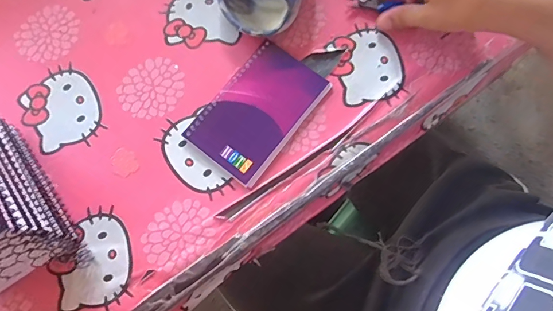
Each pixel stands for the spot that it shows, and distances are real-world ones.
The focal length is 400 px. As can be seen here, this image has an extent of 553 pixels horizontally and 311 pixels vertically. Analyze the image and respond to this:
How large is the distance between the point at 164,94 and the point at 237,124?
83 millimetres

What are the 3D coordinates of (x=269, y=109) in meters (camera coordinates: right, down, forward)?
(-0.007, -0.044, 0.389)

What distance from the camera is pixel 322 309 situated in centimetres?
46.5

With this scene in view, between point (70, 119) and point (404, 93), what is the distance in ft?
1.081

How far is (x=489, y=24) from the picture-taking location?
1.140 ft

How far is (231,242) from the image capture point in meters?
0.362

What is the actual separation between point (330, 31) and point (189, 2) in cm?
15.4

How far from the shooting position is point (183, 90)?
0.404 metres

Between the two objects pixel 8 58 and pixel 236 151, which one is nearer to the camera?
pixel 236 151

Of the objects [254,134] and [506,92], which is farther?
[506,92]

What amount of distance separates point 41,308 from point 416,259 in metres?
0.370

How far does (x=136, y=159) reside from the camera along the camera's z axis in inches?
15.18

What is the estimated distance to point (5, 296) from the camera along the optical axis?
352 mm

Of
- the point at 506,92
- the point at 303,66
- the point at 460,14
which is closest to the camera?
the point at 460,14

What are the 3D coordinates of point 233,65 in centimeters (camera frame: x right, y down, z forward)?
(-4.4, -9.2, 40.8)

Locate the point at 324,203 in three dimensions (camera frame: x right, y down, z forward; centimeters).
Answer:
(5.1, 5.1, 43.3)

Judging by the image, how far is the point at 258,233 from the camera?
364 mm

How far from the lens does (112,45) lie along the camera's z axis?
417 millimetres

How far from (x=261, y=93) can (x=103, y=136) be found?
0.160 meters

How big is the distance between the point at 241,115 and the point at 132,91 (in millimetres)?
115

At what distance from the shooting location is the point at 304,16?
1.390 ft

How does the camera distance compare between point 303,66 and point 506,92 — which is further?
point 506,92

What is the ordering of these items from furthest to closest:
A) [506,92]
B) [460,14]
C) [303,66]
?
[506,92]
[303,66]
[460,14]
